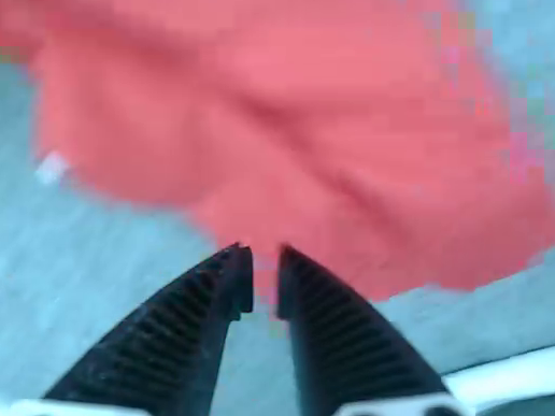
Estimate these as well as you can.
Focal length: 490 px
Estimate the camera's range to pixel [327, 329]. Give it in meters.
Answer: 0.102 m from the camera.
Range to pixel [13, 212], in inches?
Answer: Pixel [13, 212] sits about 7.9 in away.
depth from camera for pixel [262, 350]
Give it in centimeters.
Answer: 23.2 cm.
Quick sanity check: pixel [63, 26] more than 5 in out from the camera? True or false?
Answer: true
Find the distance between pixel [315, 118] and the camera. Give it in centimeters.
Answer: Looks like 17.3 cm.
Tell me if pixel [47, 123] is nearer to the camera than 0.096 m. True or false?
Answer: false
